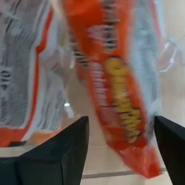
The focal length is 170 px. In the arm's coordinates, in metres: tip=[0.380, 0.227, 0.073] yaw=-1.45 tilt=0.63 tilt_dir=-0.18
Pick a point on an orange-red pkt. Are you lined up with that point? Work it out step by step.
Orange-red pkt: at (117, 77)
Where the gripper would land if lowered straight down: (124, 121)
Gap right in the picture ≈ -0.010 m
Gap up in the picture ≈ 0.021 m
Picture right, in the arm's axes = (cos(yaw), sin(yaw)) = (cos(-1.45), sin(-1.45)) = (0.121, -0.993)
Picture up, in the arm's axes = (-sin(yaw), cos(yaw)) = (0.993, 0.121)
Move = gap right × picture right + gap up × picture up = -0.010 × (0.121, -0.993) + 0.021 × (0.993, 0.121) = (0.020, 0.012) m
New position = tip + move = (0.380, 0.227) + (0.020, 0.012) = (0.400, 0.239) m
Length of the move = √(0.020² + 0.012²) = 0.023 m
Lined up (within 0.02 m)? 0.023 ≥ 0.02, so no
